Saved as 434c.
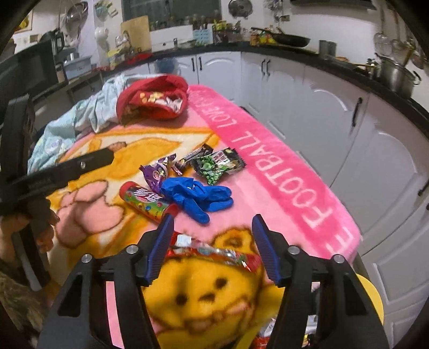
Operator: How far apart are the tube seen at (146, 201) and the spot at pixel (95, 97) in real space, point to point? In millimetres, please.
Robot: Approximately 506 mm.
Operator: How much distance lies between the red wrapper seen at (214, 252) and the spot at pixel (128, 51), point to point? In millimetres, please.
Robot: It comes to 1924 mm.
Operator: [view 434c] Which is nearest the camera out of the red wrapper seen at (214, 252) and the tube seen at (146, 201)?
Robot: Closer: the red wrapper
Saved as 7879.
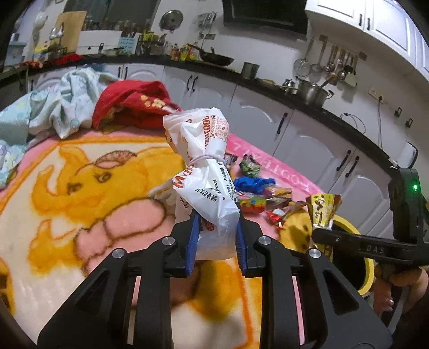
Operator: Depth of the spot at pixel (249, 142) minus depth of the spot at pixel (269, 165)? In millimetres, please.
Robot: Close to 588 mm.
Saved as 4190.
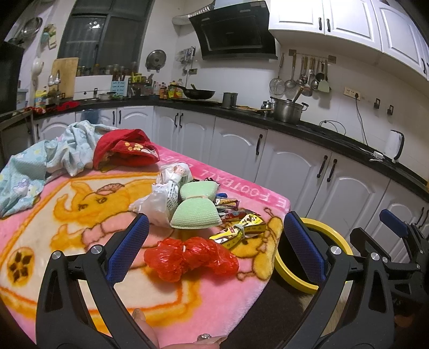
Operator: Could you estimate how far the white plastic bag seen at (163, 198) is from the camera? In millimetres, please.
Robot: It's about 263 mm away.
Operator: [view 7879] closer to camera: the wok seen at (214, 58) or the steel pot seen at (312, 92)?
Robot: It's the steel pot.
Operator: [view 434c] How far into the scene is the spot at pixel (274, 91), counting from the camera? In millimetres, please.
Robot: Looks like 958 mm.
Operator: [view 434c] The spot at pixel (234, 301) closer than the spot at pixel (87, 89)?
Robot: yes
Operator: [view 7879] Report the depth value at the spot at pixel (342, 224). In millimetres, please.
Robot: The depth is 376 mm.
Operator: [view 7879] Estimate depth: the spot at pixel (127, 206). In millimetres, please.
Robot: Around 193 mm.
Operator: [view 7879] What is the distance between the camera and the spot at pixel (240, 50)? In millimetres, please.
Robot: Roughly 1322 mm.
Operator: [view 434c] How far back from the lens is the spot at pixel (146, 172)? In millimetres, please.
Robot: Depth: 229 mm.
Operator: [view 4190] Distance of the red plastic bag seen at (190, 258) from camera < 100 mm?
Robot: no
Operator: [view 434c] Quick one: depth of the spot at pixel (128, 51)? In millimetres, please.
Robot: Roughly 1169 mm.
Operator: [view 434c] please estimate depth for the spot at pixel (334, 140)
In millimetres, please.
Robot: The camera is 586 mm from the spot at pixel (334, 140).
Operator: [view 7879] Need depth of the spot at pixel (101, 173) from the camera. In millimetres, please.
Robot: 219 mm, roughly.
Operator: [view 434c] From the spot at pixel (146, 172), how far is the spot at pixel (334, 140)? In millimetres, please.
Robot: roughly 760 mm
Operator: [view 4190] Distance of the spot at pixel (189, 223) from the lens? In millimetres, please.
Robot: 262 mm.
